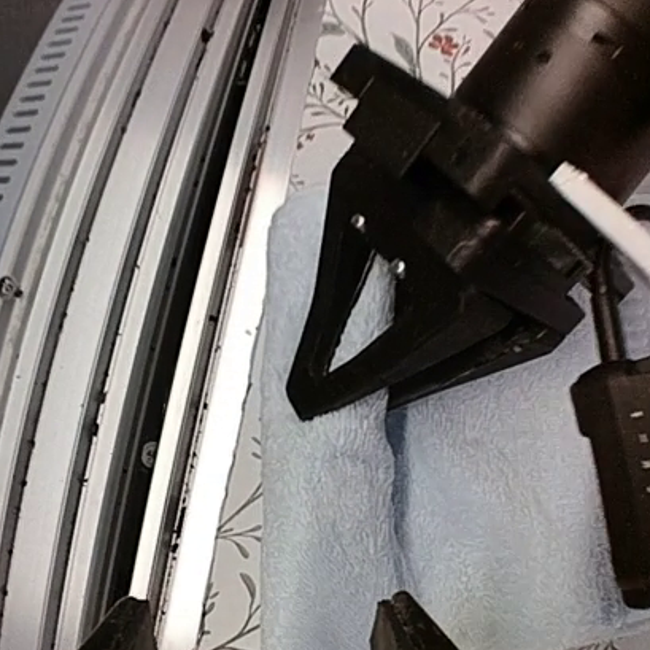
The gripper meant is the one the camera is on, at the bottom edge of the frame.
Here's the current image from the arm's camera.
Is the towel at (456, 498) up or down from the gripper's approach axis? down
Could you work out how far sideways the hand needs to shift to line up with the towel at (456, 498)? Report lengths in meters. 0.070 right
